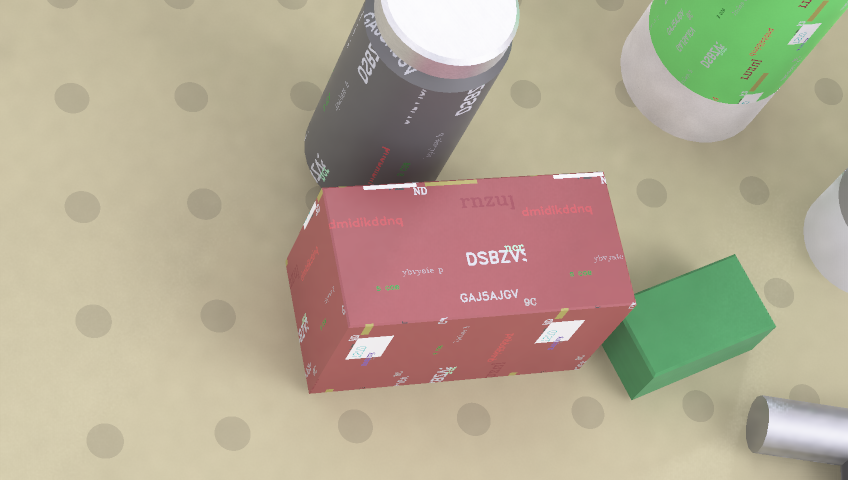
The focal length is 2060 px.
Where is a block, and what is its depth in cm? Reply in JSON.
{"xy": [687, 327], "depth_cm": 94.6}
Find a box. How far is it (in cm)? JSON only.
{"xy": [456, 280], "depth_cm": 87.1}
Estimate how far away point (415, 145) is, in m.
0.90
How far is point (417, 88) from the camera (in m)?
0.85
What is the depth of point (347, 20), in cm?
100.5
